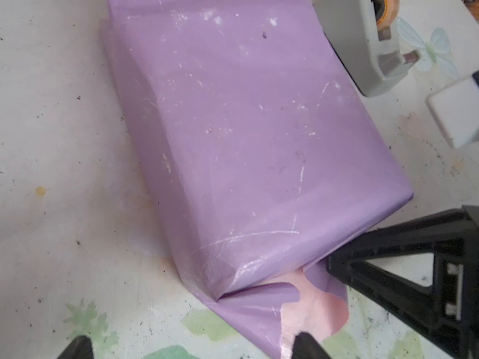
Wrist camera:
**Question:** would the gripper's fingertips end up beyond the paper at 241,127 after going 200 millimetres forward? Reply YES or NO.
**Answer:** YES.

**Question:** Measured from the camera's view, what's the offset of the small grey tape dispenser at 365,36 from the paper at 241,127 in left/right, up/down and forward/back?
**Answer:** 147 millimetres to the right, then 108 millimetres up, then 150 millimetres forward.

